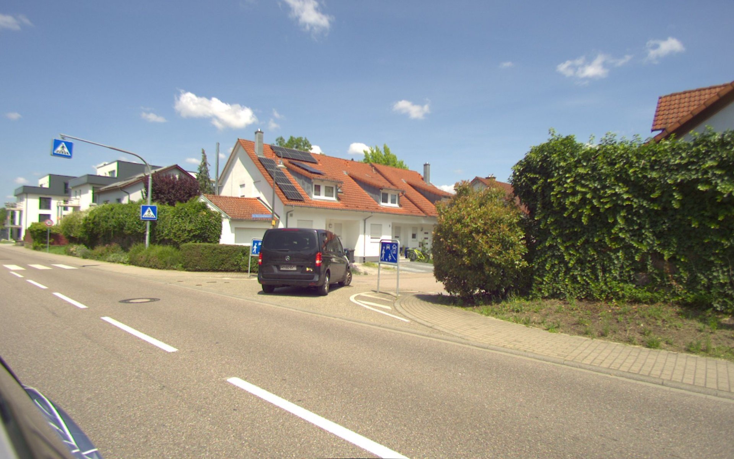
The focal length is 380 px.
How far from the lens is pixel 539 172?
25.8 feet

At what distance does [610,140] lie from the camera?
7.12 m

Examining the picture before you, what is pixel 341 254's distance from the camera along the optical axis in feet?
42.8

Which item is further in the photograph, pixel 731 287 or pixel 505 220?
pixel 505 220

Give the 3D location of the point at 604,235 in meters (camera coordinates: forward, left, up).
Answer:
(7.18, -4.58, -0.14)

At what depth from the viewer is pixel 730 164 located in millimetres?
5928

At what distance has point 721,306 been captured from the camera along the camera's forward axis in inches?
238

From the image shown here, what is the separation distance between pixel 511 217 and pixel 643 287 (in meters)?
2.58

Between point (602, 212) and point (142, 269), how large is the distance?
62.5 feet

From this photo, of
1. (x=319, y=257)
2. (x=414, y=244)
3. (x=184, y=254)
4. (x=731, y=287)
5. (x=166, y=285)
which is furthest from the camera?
(x=414, y=244)

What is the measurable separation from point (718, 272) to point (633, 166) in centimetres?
208

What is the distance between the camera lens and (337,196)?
2521 cm

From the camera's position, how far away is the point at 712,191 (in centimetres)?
617

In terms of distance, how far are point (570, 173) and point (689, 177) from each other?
1.75 meters

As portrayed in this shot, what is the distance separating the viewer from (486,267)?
9.12 metres

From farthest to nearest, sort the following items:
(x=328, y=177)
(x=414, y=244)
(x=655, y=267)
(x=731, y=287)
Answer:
(x=414, y=244), (x=328, y=177), (x=655, y=267), (x=731, y=287)

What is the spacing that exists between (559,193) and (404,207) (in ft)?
71.6

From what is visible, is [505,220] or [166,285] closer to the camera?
[505,220]

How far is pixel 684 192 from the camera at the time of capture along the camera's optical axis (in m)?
6.31

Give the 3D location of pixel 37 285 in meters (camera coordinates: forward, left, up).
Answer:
(11.64, 9.87, -1.70)

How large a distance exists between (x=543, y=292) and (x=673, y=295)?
209 centimetres

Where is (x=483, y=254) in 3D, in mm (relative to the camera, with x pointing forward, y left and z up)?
(8102, -2600, -550)
